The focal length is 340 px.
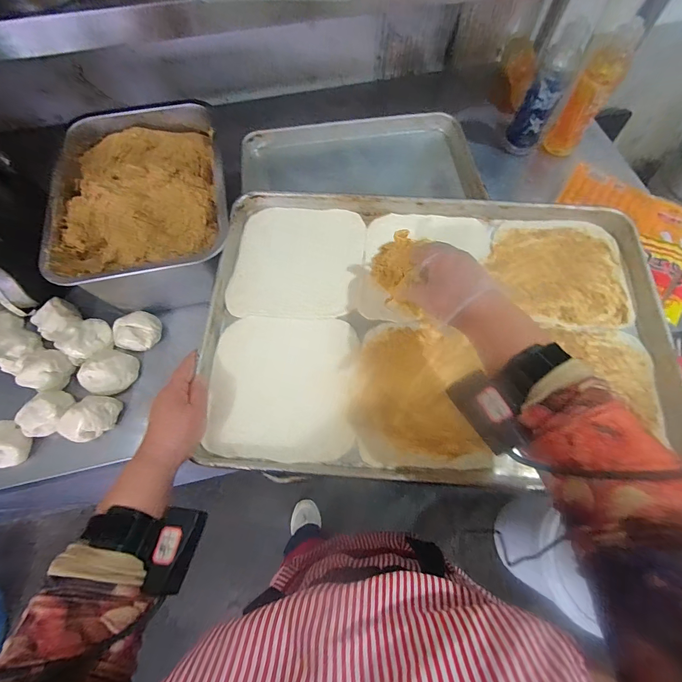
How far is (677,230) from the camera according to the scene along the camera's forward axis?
619 mm

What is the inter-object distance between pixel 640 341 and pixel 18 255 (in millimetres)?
974

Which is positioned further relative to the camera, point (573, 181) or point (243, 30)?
point (243, 30)

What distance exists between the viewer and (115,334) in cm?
57.2

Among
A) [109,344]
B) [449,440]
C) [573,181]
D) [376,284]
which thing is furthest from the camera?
[573,181]

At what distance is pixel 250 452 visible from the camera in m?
0.41

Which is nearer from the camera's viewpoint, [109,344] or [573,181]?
[109,344]

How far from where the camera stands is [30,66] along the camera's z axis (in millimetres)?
772

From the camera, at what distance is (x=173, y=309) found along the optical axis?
0.60 m

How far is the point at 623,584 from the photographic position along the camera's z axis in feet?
0.70

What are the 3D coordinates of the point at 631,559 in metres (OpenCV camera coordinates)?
(0.184, 0.138, 0.217)

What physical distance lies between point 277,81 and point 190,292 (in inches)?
25.38

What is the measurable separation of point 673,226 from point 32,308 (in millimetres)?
1146

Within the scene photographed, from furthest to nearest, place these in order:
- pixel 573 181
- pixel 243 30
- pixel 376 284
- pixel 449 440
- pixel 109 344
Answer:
pixel 243 30 > pixel 573 181 > pixel 109 344 > pixel 376 284 > pixel 449 440

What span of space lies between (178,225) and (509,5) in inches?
36.51

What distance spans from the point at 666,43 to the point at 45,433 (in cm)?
182.6

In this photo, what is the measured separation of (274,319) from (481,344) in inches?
10.80

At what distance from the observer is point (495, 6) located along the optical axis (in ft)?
2.60

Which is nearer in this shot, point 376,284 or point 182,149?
point 376,284

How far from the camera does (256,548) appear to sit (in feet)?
3.78

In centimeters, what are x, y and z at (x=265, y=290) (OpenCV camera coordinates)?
(-10.9, -7.3, 49.3)

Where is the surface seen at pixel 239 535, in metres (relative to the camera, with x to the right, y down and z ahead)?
(-0.344, 0.660, 1.168)

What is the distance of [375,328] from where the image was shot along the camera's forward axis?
1.536 feet
